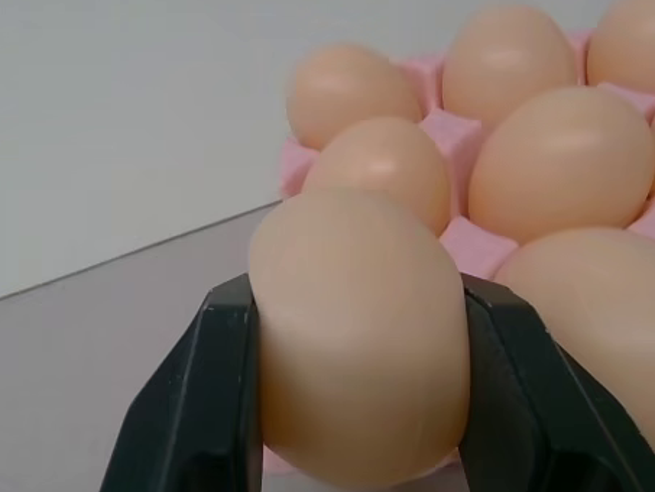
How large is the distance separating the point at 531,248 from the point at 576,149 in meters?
0.036

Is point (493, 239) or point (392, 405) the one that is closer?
point (392, 405)

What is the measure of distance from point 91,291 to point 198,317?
0.405 feet

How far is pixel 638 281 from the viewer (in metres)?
0.096

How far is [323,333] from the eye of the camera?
0.076 metres

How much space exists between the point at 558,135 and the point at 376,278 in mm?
77

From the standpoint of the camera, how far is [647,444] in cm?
6.7

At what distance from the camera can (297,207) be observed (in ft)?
0.302

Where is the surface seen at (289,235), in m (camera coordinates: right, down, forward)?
(-0.006, -0.002, 0.086)

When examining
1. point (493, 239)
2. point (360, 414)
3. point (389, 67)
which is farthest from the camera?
point (389, 67)

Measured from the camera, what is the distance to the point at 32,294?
0.185 meters

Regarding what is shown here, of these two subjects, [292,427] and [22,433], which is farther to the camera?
[22,433]

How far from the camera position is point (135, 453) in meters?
0.062

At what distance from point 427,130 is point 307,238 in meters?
0.088

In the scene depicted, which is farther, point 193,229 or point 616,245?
point 193,229

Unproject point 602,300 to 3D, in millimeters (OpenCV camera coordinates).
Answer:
(43, 9, 92)

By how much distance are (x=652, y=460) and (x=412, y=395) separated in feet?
0.093

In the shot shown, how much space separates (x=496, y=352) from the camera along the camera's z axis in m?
0.076

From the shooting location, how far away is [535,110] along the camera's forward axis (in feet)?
0.454

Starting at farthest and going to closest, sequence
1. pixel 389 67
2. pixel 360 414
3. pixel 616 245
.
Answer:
pixel 389 67 → pixel 616 245 → pixel 360 414

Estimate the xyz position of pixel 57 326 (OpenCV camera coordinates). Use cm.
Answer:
(-8.5, 2.5, 17.4)

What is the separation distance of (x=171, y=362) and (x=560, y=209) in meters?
0.098

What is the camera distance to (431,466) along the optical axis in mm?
83
